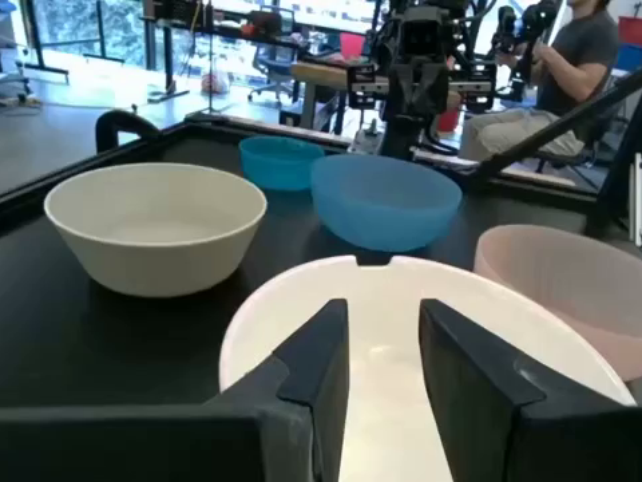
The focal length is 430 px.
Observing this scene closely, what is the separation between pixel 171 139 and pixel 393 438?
594mm

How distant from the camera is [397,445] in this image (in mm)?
249

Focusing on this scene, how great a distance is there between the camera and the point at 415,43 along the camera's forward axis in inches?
21.14

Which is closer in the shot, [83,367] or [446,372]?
[446,372]

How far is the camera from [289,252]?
1.465 ft

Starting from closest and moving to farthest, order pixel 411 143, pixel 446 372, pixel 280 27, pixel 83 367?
1. pixel 446 372
2. pixel 83 367
3. pixel 411 143
4. pixel 280 27

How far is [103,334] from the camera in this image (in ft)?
1.030

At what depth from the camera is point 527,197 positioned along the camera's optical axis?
0.701 m

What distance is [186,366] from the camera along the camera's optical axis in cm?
29.5

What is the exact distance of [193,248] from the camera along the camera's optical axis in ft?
1.009

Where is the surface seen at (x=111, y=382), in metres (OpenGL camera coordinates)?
(-0.130, -0.088, -0.276)

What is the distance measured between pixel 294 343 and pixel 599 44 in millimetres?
2084

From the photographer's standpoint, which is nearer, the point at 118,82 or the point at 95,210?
the point at 95,210

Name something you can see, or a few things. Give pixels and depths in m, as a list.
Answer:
- person [574, 54]: 1.707 m

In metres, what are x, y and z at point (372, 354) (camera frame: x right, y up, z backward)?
(0.034, -0.074, -0.281)

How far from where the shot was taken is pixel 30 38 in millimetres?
3672

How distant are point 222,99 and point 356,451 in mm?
3744

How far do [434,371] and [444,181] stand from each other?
44.7 cm
